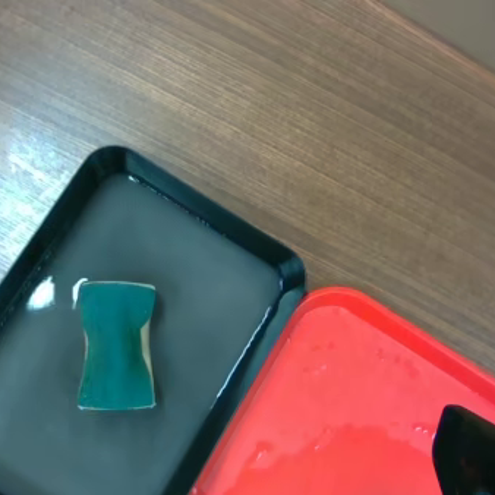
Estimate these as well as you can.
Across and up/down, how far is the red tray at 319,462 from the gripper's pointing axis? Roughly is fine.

95 mm to the right, 228 mm down

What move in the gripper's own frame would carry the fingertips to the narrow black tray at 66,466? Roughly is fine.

97 mm to the left, 215 mm down, 177 mm forward

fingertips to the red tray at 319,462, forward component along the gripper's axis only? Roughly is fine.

193 mm

